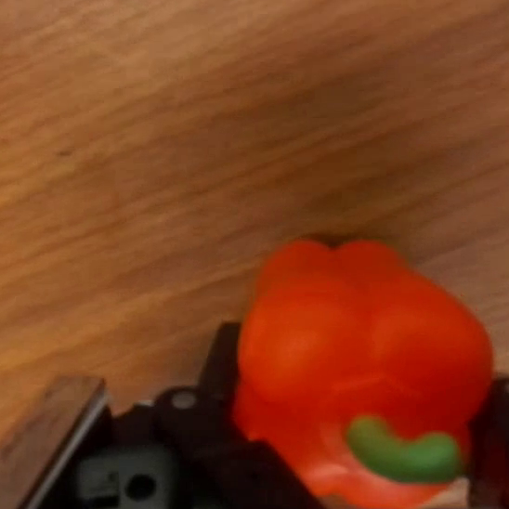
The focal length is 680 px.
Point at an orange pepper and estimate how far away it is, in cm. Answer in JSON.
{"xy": [362, 350], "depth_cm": 12.7}
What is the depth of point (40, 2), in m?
0.162
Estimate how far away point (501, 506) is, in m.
0.106
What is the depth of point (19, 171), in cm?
17.9
